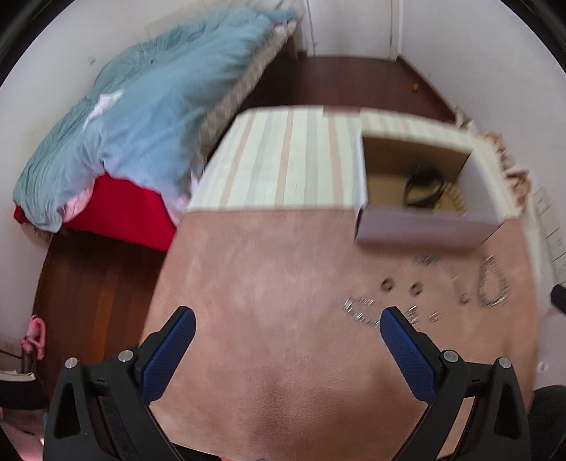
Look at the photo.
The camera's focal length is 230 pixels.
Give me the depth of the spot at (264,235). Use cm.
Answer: 28.5
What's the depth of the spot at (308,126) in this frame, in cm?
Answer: 39.1
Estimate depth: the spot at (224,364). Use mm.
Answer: 209
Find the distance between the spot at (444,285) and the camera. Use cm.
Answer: 21.2
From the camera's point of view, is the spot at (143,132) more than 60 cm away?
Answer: no
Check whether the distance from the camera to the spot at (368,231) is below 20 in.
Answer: yes
